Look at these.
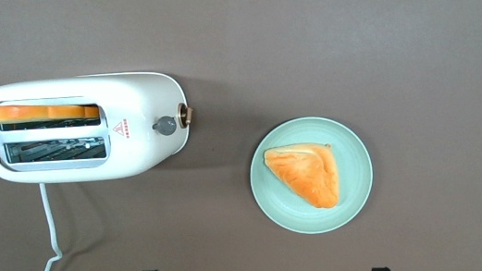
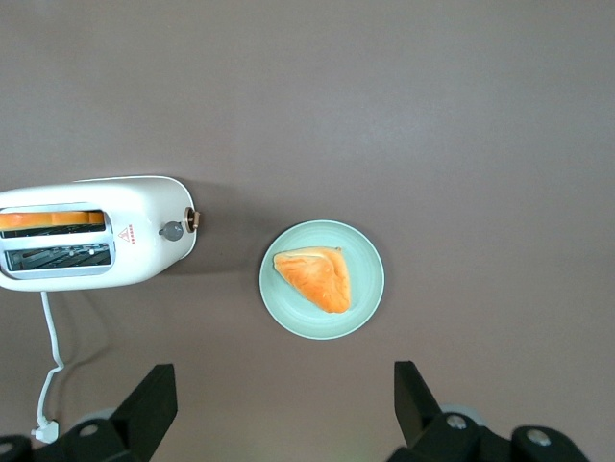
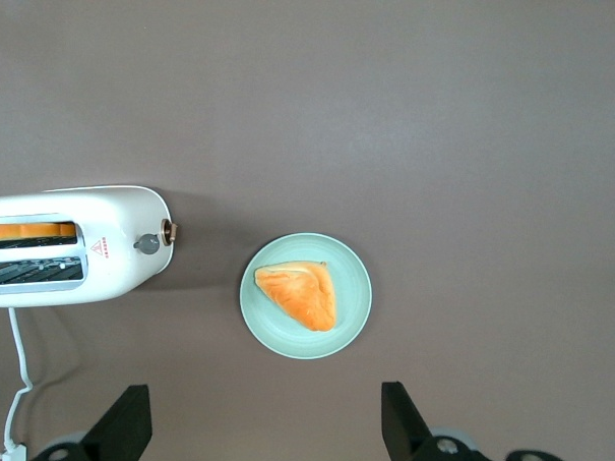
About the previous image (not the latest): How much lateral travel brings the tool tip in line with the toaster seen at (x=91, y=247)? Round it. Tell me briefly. 0.27 m to the left to line up with the toaster seen at (x=91, y=247).
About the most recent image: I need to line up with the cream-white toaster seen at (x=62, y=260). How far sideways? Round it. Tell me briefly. It comes to 0.26 m to the left.
